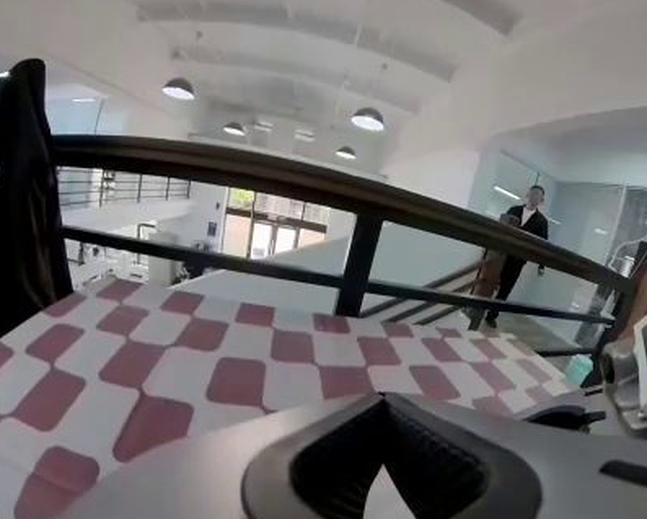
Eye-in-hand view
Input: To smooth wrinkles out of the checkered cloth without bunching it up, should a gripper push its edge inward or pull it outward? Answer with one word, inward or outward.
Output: Outward
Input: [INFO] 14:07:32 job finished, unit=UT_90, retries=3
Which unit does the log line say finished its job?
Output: UT_90
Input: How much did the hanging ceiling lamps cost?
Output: Can't tell from the photo.
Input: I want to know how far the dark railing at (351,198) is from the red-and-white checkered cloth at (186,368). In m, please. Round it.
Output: 0.4 m.
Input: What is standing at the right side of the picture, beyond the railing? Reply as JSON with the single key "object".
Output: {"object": "person in dark clothes"}
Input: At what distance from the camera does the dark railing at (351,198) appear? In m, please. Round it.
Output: 0.5 m.
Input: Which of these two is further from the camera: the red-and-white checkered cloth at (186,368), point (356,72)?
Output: Point (356,72).
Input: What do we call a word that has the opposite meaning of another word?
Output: A word with the opposite meaning is called an antonym.
